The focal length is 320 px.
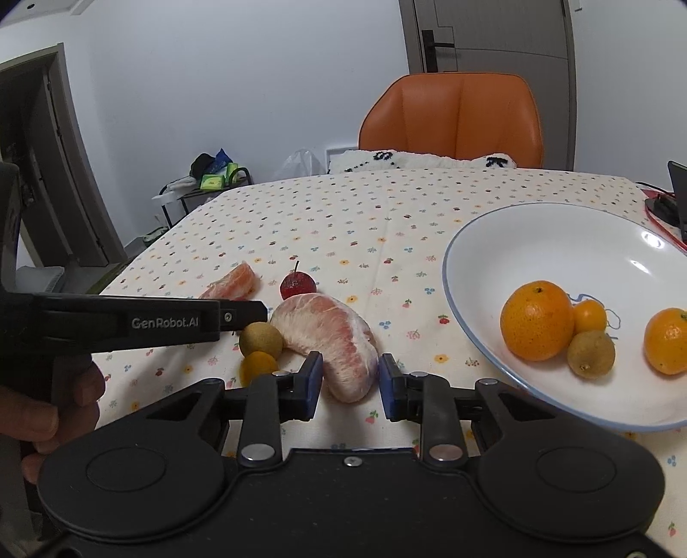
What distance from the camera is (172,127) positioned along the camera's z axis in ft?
5.573

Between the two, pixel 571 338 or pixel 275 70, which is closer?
pixel 571 338

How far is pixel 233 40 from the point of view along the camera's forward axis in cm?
132.6

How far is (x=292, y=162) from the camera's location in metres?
1.495

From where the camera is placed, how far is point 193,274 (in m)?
0.298

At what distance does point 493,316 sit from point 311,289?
125 mm

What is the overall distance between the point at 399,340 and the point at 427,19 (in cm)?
164.0

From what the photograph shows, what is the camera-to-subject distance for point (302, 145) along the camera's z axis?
1.668 meters

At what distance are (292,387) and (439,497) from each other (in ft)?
0.223

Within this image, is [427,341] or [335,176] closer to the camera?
[427,341]

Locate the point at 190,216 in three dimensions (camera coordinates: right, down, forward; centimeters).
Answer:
(-25.8, -10.8, 45.7)

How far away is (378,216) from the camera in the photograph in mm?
336

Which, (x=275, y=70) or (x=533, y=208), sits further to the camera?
(x=275, y=70)

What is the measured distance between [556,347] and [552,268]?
98mm

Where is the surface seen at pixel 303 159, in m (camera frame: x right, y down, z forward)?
(-0.248, -0.619, 1.508)

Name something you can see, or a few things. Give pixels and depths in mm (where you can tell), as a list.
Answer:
- small orange fruit [258, 367]
- white bowl [455, 265]: 181 mm
- loose longan [261, 339]: 177 mm

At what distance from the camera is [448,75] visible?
2.257 ft

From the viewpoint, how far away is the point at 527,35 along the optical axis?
1.037 m
